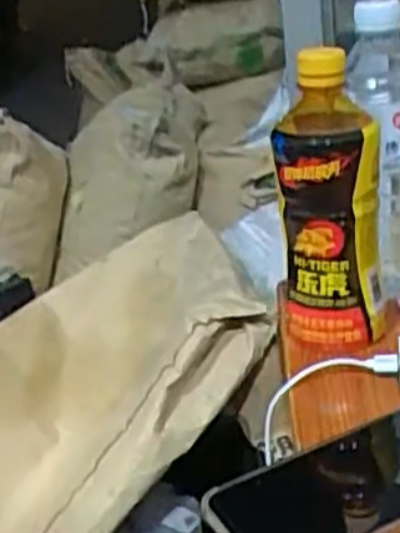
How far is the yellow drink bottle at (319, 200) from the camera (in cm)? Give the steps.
Endpoints: (323, 46), (326, 353)
Physical span: about 20.2 cm
Apparent span = sqrt((326 - 323)^2 + (353 - 46)^2) = 307 px
Focal length: about 850 px
Distance = focal length * physical span / apparent span = 850 * 20.2 / 307 = 55.9 cm
